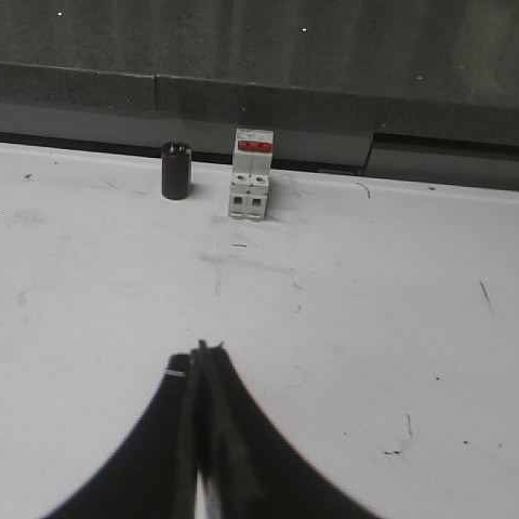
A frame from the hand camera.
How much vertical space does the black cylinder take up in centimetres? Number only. 5.3
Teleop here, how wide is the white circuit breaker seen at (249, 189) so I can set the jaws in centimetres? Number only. 3.3
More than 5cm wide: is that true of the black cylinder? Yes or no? No
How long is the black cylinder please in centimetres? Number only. 5.7
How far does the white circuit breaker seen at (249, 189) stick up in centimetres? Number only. 7.3
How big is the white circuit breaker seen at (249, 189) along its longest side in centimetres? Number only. 8.4
